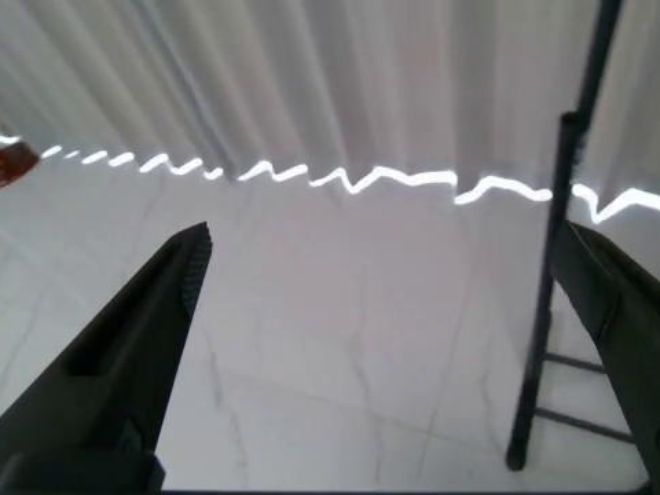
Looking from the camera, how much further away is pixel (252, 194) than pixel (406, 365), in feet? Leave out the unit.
1.9
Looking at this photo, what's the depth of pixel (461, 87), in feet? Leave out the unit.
3.9
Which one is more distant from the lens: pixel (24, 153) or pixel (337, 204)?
pixel (24, 153)
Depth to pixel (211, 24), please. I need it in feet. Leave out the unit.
4.4
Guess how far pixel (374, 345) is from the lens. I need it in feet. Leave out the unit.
4.0
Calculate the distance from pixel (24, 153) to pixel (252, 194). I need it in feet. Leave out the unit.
4.5
